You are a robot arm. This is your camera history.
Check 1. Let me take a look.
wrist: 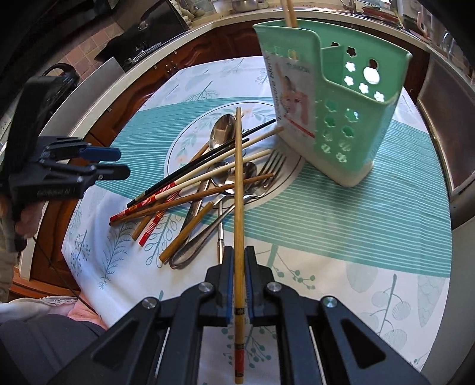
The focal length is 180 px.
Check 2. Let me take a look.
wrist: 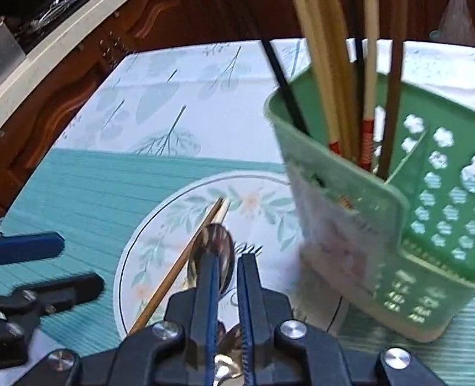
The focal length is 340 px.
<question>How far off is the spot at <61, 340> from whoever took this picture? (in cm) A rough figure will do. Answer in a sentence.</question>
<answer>Along the camera's viewing axis, the spot at <61, 340> is 26 cm out.</answer>
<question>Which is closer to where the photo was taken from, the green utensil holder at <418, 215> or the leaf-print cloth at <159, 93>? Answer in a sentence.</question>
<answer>Of the green utensil holder at <418, 215> and the leaf-print cloth at <159, 93>, the shallower in depth is the green utensil holder.</answer>
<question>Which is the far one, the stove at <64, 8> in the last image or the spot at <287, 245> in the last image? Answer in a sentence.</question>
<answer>Of the stove at <64, 8> in the last image and the spot at <287, 245> in the last image, the one sitting further away is the stove at <64, 8> in the last image.</answer>
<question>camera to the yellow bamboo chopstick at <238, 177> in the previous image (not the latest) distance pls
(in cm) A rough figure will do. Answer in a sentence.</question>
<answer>Measured from the camera, the yellow bamboo chopstick at <238, 177> in the previous image (not the latest) is 14 cm away.</answer>
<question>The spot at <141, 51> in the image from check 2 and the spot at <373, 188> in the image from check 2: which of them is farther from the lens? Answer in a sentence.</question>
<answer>Of the spot at <141, 51> in the image from check 2 and the spot at <373, 188> in the image from check 2, the more remote from the camera is the spot at <141, 51> in the image from check 2.</answer>
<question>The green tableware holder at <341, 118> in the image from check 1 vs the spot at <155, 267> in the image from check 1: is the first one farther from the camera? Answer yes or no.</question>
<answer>no</answer>
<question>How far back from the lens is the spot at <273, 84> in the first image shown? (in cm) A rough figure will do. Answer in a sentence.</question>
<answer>The depth of the spot at <273, 84> in the first image shown is 15 cm.</answer>
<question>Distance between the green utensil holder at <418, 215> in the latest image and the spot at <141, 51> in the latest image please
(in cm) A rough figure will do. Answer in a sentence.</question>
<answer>The real-world distance between the green utensil holder at <418, 215> in the latest image and the spot at <141, 51> in the latest image is approximately 74 cm.</answer>
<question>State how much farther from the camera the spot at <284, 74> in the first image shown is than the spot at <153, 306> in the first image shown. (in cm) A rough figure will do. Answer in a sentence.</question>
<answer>The range offset of the spot at <284, 74> in the first image shown beyond the spot at <153, 306> in the first image shown is 6 cm.</answer>
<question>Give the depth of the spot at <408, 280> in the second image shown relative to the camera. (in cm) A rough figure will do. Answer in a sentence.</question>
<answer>The range from the camera to the spot at <408, 280> in the second image shown is 14 cm.</answer>
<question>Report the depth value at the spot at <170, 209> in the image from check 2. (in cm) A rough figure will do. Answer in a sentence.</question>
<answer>The camera is separated from the spot at <170, 209> in the image from check 2 by 32 cm.</answer>
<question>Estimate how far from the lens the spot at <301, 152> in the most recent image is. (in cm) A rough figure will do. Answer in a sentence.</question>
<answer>The z-distance from the camera to the spot at <301, 152> in the most recent image is 14 cm.</answer>
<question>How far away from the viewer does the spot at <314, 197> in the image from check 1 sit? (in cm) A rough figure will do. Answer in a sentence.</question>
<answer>The image puts the spot at <314, 197> in the image from check 1 at a depth of 17 cm.</answer>
